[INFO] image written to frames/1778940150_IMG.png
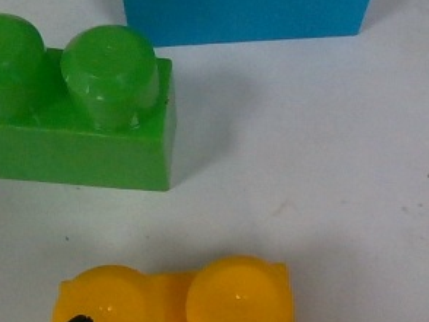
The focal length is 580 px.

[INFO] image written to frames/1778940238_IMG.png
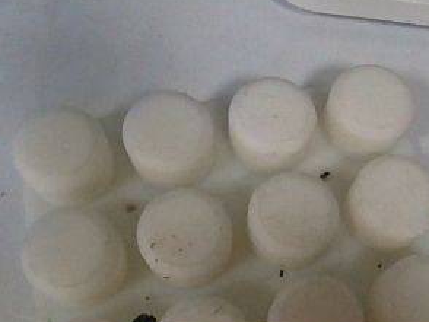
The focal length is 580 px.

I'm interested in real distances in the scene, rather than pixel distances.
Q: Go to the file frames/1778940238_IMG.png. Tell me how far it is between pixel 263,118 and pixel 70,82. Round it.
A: 3 in
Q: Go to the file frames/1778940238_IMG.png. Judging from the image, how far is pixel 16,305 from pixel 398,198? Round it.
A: 5 in
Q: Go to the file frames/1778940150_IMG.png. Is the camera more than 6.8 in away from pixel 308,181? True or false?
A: True
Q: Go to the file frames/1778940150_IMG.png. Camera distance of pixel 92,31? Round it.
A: 7 in
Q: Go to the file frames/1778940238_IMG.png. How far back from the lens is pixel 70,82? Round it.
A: 8 in
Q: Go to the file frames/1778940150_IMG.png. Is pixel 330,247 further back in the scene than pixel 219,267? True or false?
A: True
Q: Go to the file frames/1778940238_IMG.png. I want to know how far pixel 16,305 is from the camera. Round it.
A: 7 in
